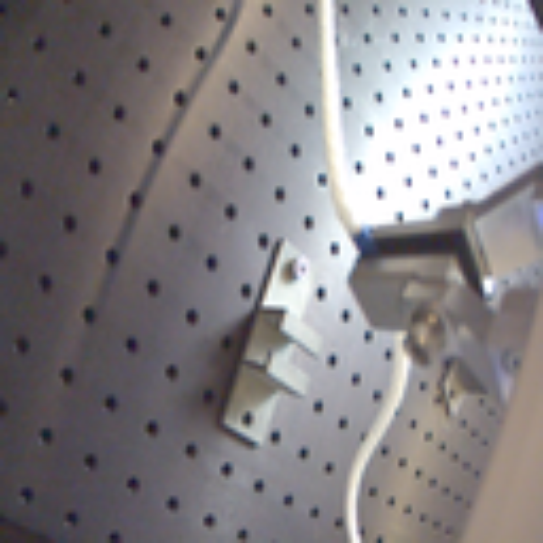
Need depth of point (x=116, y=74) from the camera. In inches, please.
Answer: 8.2 in
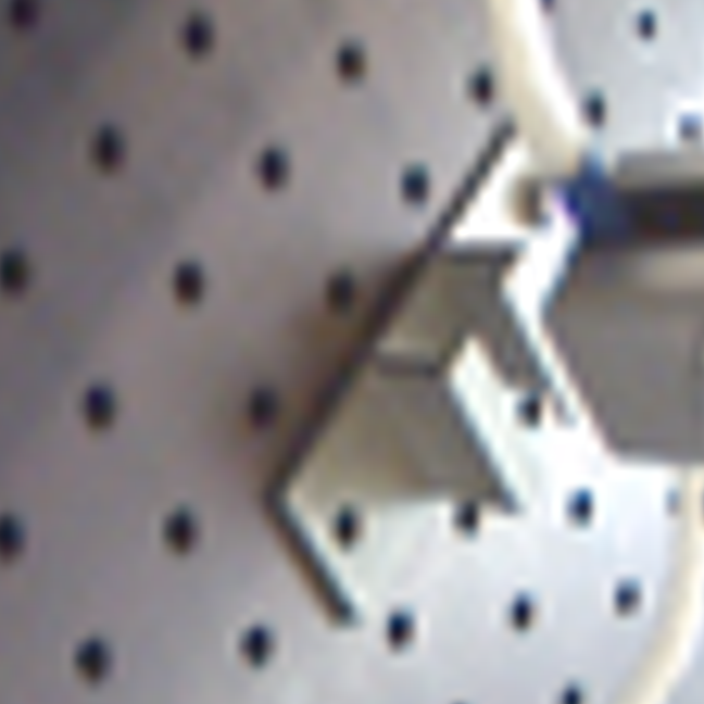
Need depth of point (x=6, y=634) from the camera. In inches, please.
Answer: 8.8 in
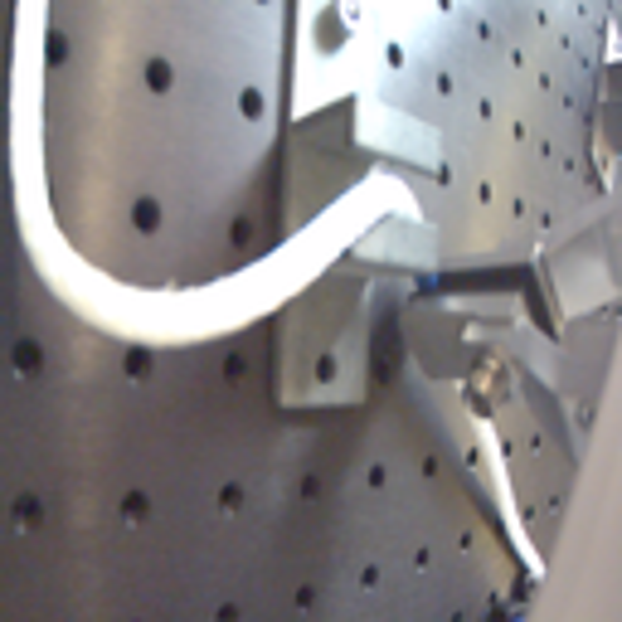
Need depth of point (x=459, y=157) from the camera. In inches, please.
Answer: 6.8 in
